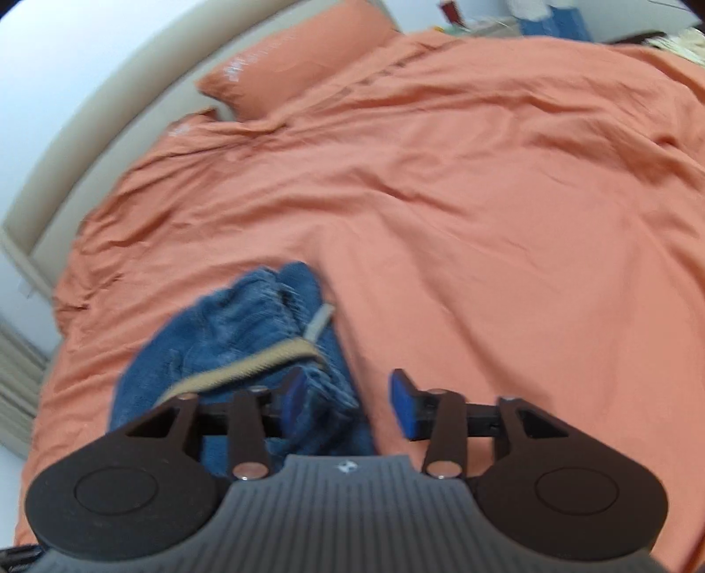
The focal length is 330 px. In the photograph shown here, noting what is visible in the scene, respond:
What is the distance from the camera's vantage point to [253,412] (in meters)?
0.08

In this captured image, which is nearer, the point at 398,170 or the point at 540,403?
the point at 540,403

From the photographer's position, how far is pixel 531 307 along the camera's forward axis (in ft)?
0.58

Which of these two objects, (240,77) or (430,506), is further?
(240,77)

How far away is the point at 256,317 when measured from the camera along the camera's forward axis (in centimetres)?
26.2

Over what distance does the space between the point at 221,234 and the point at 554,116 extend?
494 mm

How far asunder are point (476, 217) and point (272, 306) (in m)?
0.18

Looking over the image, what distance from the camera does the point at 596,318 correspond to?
0.15m

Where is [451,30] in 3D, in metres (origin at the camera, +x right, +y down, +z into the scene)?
(0.438, -1.145, 1.016)

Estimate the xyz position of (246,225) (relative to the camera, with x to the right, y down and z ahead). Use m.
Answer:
(-0.152, -0.104, 0.461)

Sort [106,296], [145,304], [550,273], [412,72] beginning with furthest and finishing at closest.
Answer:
[106,296], [412,72], [145,304], [550,273]

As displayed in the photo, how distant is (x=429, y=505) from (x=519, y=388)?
0.13 meters

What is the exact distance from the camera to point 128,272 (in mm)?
698

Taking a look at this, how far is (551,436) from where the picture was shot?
6.6cm

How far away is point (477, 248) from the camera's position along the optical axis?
22.8 centimetres

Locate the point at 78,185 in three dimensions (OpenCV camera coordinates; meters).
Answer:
(-1.094, -0.445, 0.927)

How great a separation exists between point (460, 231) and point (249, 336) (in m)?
0.19

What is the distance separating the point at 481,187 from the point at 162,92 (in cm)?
122.8

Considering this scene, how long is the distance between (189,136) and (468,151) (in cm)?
81.5

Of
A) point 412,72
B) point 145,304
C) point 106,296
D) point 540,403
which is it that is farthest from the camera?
point 106,296

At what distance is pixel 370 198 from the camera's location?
0.34 m

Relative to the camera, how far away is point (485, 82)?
35.1 cm

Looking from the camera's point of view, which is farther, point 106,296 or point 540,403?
point 106,296
